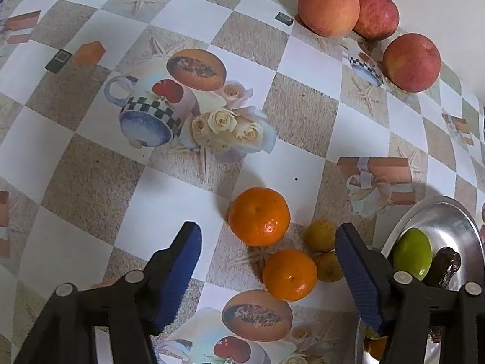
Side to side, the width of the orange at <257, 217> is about 3.8 centimetres.
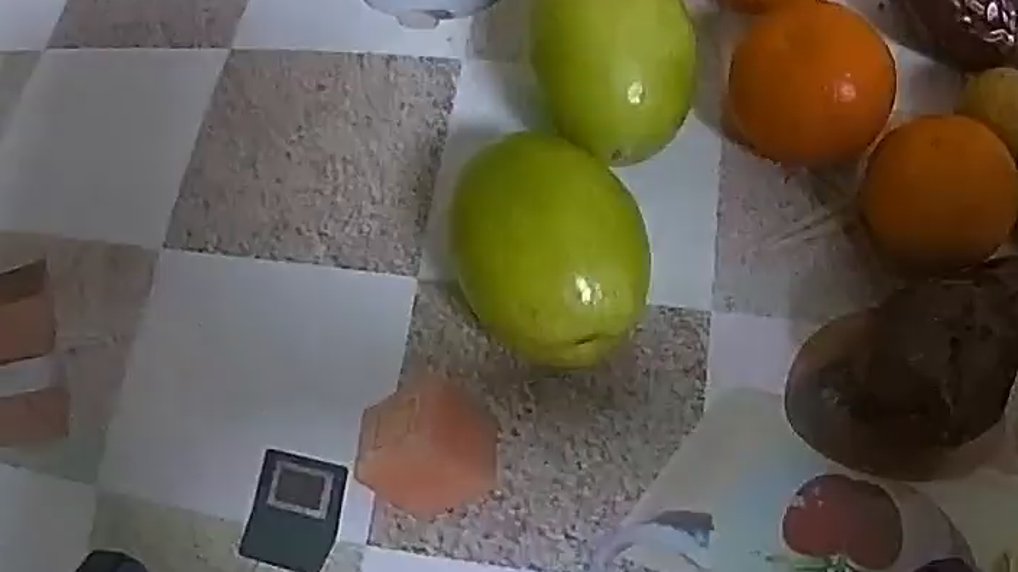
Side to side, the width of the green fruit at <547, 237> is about 4.6 centimetres.
